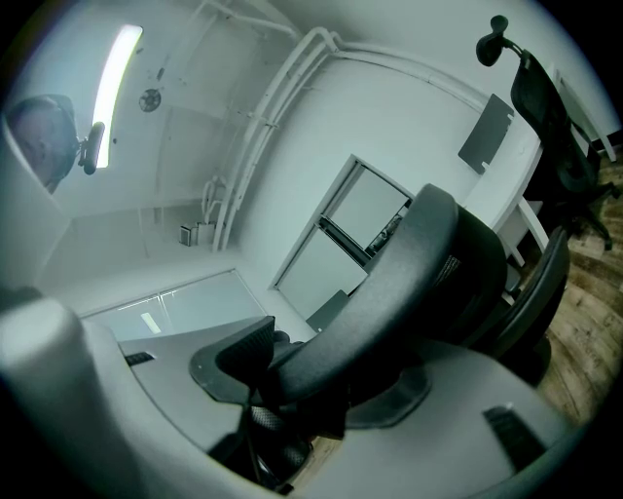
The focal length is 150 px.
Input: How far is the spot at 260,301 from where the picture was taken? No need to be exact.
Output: ~2.0 meters
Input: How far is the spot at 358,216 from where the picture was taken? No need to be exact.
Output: ~1.5 meters
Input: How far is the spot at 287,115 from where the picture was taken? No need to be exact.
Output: ~1.5 meters
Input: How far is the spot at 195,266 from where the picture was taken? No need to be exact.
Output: ~1.8 meters
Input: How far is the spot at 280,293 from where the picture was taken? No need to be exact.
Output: ~2.3 meters
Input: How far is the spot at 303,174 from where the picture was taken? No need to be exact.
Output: ~1.5 meters
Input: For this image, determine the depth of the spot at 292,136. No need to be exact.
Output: ~1.5 meters
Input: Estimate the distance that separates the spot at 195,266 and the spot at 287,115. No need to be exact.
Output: ~2.4 meters
